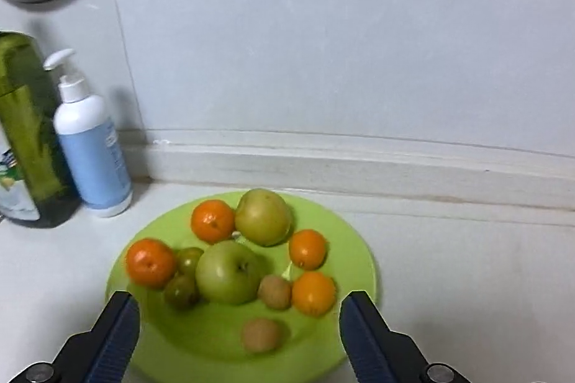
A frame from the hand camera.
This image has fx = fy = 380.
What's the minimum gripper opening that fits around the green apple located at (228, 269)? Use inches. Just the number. 1.9
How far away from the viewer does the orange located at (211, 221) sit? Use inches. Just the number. 13.3
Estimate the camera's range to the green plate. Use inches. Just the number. 10.2
